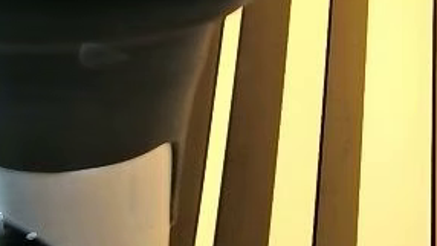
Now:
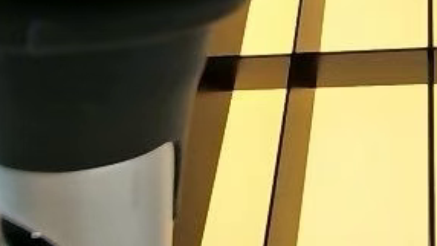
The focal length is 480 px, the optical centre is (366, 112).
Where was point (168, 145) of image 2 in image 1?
on the gripper
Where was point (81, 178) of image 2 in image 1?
on the gripper
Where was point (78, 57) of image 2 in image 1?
on the gripper
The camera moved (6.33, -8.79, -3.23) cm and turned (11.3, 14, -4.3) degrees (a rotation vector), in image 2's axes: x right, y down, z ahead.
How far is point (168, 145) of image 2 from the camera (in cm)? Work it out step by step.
Same point in image 1: it moves with the camera, so can't triangulate
Estimated depth ~ 6.7 cm
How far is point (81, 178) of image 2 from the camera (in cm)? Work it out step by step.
Same point in image 1: it moves with the camera, so can't triangulate
Estimated depth ~ 5.9 cm
